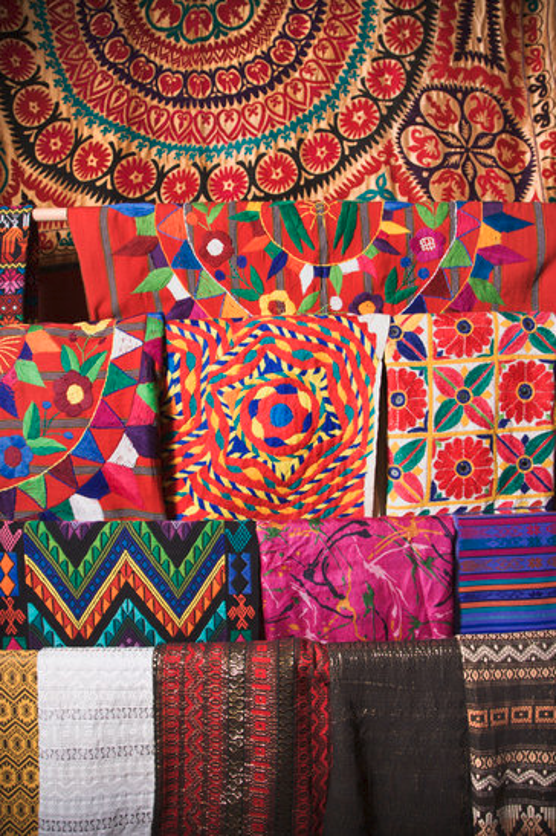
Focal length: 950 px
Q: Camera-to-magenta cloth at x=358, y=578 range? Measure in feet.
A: 5.8
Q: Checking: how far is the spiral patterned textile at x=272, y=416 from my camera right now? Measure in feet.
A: 5.9
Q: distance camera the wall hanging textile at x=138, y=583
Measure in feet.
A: 5.8
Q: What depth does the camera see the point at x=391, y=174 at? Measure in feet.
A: 6.9
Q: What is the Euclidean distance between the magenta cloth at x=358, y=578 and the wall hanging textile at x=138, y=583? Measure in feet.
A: 1.3
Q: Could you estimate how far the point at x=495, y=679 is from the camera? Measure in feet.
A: 5.5
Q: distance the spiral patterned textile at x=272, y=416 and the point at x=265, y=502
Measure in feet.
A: 0.6
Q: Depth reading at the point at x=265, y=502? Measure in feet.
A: 6.0
